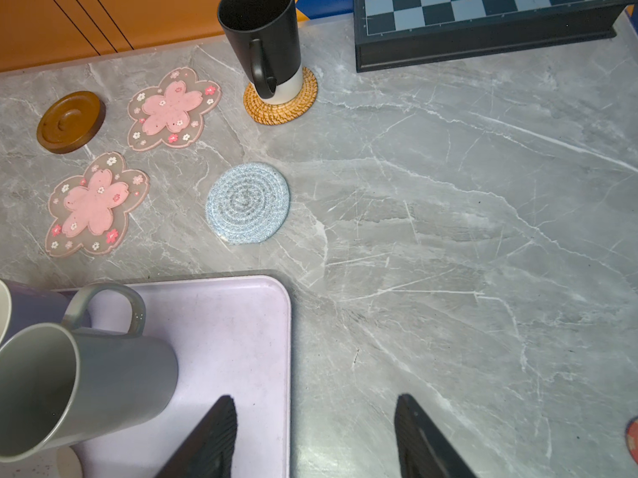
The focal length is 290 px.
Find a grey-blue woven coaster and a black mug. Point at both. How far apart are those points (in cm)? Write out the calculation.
Grey-blue woven coaster: pixel (249, 196), depth ~ 34.9 cm
Black mug: pixel (246, 20), depth ~ 35.4 cm
Difference in the image plane ~ 20.6 cm
Depth difference = 35.4 - 34.9 = 0.5 cm
Distance = sqrt(difference in the image plane**2 + depth difference**2) = sqrt(20.6**2 + 0.5**2) = 20.6 cm
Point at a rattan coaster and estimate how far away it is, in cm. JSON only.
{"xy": [269, 113], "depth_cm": 39.3}
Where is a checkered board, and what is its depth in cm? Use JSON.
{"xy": [396, 22], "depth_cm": 36.9}
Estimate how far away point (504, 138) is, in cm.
32.8
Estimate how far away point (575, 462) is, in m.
0.22
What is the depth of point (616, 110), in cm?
31.8
